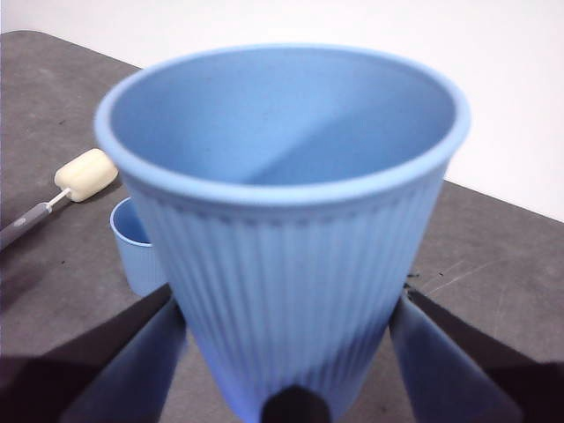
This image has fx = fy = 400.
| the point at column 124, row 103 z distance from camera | 3.4 inches |
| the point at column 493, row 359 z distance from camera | 3.3 inches |
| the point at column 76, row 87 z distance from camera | 30.7 inches |
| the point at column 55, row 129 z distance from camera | 26.2 inches |
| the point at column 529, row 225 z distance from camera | 30.5 inches |
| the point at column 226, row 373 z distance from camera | 4.2 inches |
